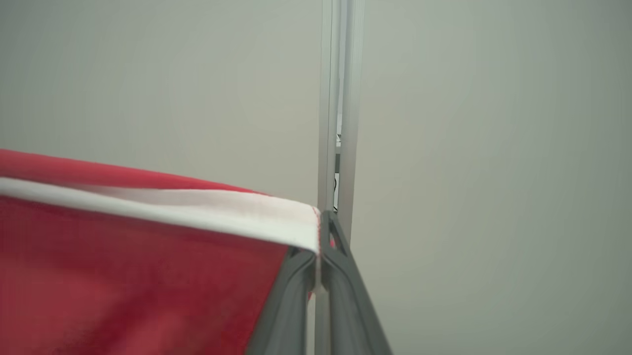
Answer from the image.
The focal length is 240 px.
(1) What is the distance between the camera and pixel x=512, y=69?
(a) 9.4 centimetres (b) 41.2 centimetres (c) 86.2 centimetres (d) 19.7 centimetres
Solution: (b) 41.2 centimetres
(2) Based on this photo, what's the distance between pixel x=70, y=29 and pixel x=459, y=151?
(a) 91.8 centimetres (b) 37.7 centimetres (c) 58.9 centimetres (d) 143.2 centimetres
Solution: (a) 91.8 centimetres
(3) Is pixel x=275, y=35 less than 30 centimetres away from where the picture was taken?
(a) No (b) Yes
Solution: (a) No
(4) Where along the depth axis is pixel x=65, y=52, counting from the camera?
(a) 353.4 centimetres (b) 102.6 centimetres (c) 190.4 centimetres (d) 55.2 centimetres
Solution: (d) 55.2 centimetres
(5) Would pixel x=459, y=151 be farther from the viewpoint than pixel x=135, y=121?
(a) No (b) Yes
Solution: (a) No
